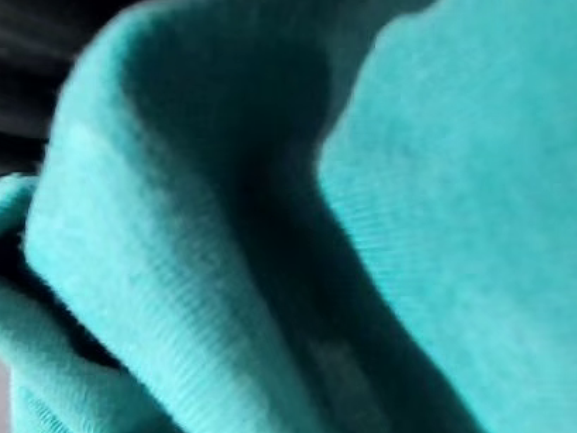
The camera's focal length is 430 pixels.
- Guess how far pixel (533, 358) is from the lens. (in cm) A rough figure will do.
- 4 centimeters
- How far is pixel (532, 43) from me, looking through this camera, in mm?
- 43 millimeters
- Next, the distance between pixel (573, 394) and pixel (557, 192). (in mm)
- 18 millimeters
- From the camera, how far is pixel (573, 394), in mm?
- 39 millimeters
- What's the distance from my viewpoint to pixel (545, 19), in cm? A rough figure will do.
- 4 centimeters
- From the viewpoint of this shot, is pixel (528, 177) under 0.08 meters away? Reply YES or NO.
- YES
